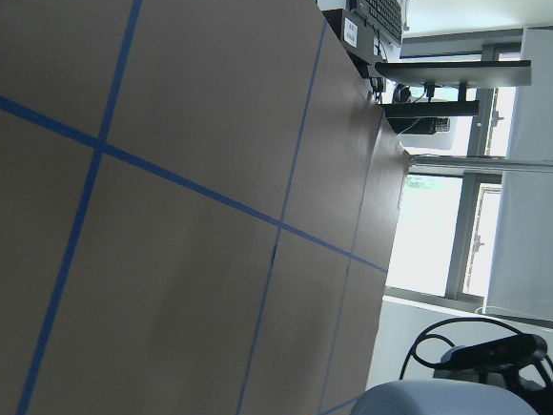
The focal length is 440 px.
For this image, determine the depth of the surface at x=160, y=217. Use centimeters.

51.3

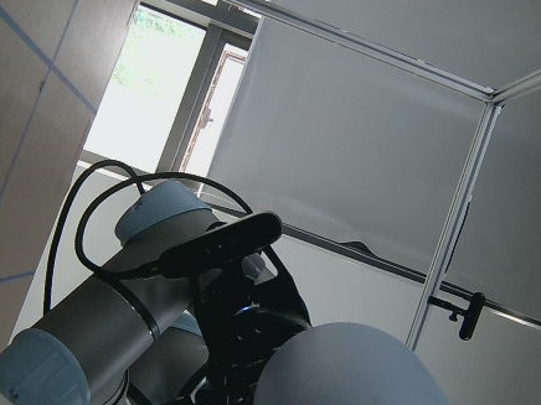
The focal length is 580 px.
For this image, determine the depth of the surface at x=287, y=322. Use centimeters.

38.0

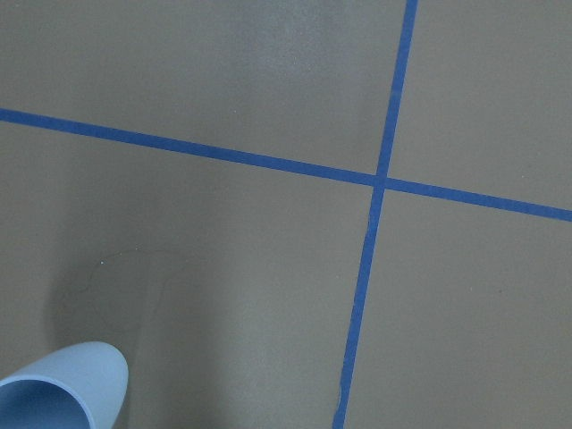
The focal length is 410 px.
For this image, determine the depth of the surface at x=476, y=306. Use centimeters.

37.2

